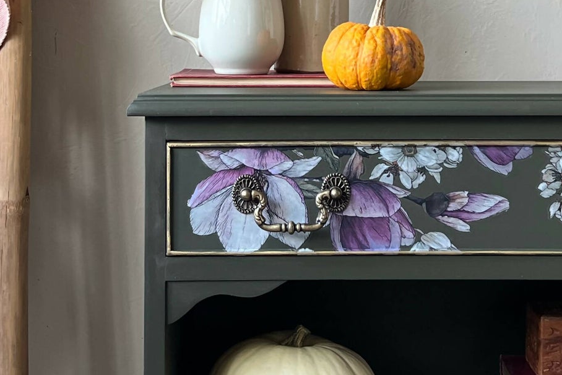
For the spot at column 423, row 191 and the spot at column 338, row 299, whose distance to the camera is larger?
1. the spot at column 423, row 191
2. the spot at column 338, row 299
2

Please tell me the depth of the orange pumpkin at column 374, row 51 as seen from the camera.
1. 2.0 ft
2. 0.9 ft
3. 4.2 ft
3

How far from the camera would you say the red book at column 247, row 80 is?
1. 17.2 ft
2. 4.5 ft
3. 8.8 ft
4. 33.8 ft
2

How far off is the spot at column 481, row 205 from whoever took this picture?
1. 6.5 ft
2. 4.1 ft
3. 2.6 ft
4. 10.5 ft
2

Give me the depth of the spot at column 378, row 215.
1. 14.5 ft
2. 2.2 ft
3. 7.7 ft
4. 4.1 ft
4

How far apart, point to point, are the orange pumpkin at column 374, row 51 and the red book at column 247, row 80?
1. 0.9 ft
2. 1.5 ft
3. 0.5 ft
3

